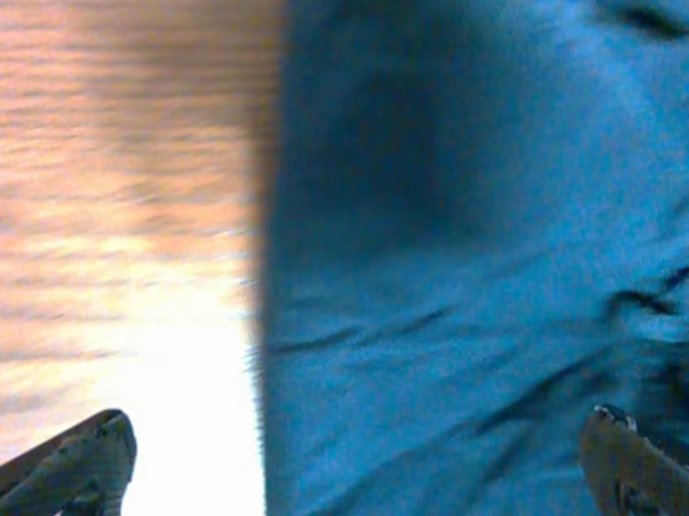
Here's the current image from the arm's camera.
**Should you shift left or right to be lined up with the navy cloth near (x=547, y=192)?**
right

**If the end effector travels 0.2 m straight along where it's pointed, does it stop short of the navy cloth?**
nope

